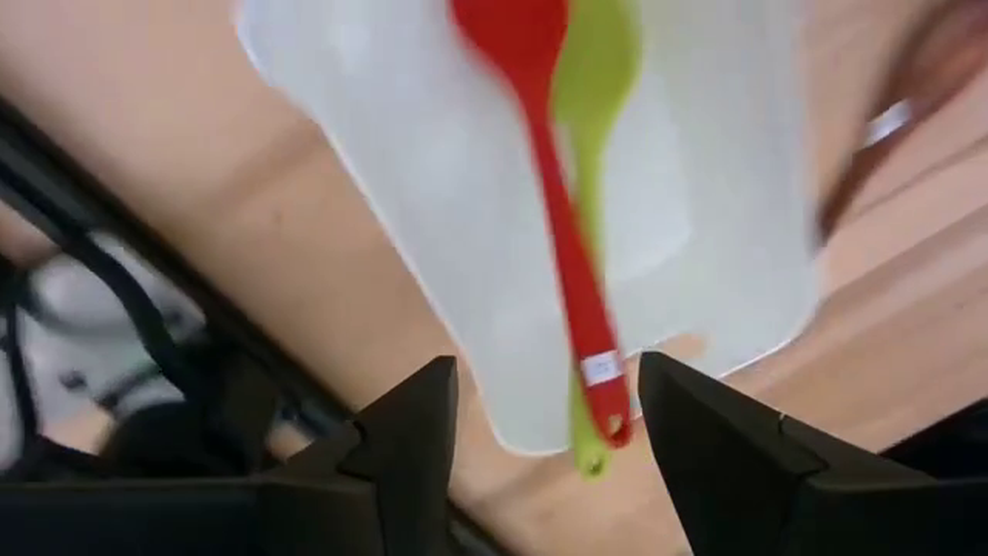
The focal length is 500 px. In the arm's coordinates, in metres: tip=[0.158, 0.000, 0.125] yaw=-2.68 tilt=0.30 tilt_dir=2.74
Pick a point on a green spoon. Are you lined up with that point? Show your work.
Green spoon: at (598, 68)
Spot straight below the gripper: (461, 162)
Error right in the picture ≈ 0.054 m
Error up in the picture ≈ 0.040 m
Picture right, in the arm's axes = (cos(yaw), sin(yaw)) = (cos(-2.68), sin(-2.68)) = (-0.895, -0.445)
Picture up, in the arm's axes = (-sin(yaw), cos(yaw)) = (0.445, -0.895)
Move = error right × picture right + error up × picture up = 0.054 × (-0.895, -0.445) + 0.040 × (0.445, -0.895) = (-0.031, -0.060) m
Goal = tip + move = (0.158, 0.000) + (-0.031, -0.060) = (0.127, -0.060) m
Length of the move = √((-0.031)² + (-0.060)²) = 0.068 m
Lined up (within 0.02 m)? 0.068 ≥ 0.02, so no
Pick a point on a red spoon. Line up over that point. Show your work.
Red spoon: at (513, 28)
Spot straight below the gripper: (461, 162)
Error right in the picture ≈ 0.020 m
Error up in the picture ≈ 0.055 m
Picture right, in the arm's axes = (cos(yaw), sin(yaw)) = (cos(-2.68), sin(-2.68)) = (-0.895, -0.445)
Picture up, in the arm's axes = (-sin(yaw), cos(yaw)) = (0.445, -0.895)
Move = error right × picture right + error up × picture up = 0.020 × (-0.895, -0.445) + 0.055 × (0.445, -0.895) = (0.007, -0.058) m
Goal = tip + move = (0.158, 0.000) + (0.007, -0.058) = (0.165, -0.058) m
Length of the move = √(0.007² + (-0.058)²) = 0.058 m
Lined up before moving (within 0.02 m)? 0.058 ≥ 0.02, so no
